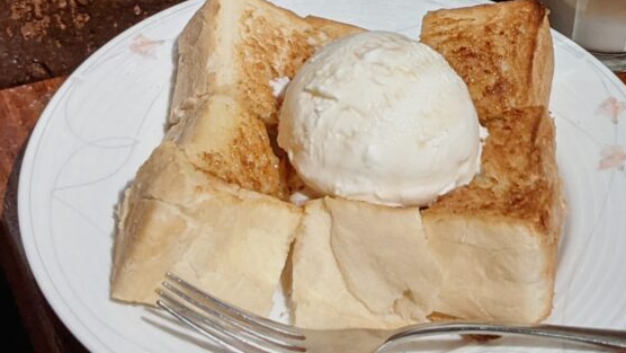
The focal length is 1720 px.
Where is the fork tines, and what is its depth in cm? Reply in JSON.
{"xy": [225, 320], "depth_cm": 53.8}
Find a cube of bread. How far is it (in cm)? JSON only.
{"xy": [502, 224], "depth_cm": 55.4}
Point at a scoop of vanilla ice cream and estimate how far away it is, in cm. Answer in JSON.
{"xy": [381, 122], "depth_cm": 57.0}
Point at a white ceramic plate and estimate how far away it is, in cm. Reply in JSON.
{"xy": [133, 124], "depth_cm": 59.3}
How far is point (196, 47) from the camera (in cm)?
60.2
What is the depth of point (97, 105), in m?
0.593
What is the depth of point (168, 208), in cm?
53.8
